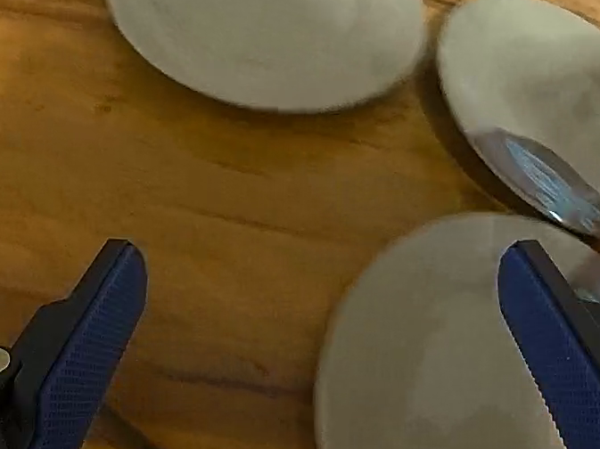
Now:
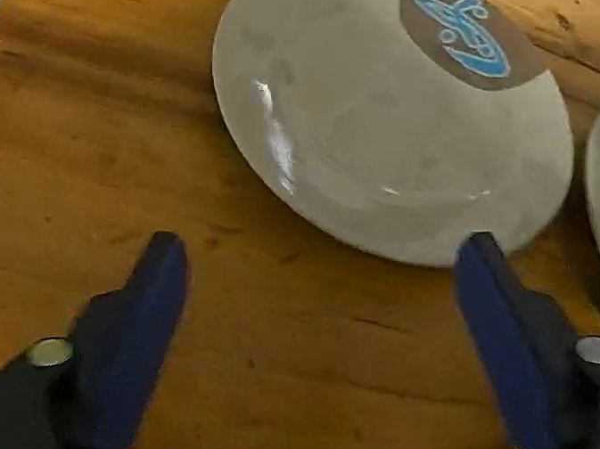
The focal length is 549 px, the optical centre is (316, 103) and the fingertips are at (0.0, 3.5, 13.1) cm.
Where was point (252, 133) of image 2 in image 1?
[140, 30]
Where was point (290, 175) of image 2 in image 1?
[171, 57]
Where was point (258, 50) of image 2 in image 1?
out of view
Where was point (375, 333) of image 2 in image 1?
[240, 175]
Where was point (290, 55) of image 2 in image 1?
out of view
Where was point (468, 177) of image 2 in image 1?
[324, 52]
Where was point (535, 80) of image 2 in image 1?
out of view
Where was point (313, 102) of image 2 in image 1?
[191, 5]
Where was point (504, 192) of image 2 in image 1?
[356, 62]
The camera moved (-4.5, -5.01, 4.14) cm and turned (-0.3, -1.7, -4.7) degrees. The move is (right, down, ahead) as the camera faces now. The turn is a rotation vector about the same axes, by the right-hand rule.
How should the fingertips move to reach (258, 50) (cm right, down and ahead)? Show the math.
Match in image 1: out of view, so can't triangulate
Depth by eye ≈ 20.0 cm
Right of the camera = (x - centre x) · depth / focal length = (258 - 316) · 20.0 / 549 = -2.1 cm
Down from the camera = (y - centre y) · depth / focal length = (50 - 103) · 20.0 / 549 = -1.9 cm
From the fingertips = (right, down, depth) - fingertips = (-2.1, -1.9, 20.0) - (0.0, 3.5, 13.1) = (-2.1, -5.4, 6.9) cm
Would closing now pinch that exact spot? no
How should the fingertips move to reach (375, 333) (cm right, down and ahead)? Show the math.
Match in image 1: (240, 175)
Lens distortion: too large to triangulate
Depth by eye ≈ 16.5 cm
Right of the camera ≈ 1.9 cm
Down from the camera ≈ 7.4 cm
From the fingertips = (right, down, depth) - fingertips = (1.9, 7.4, 16.5) - (0.0, 3.5, 13.1) = (1.9, 3.9, 3.4) cm
Would closing now pinch that exact spot? no
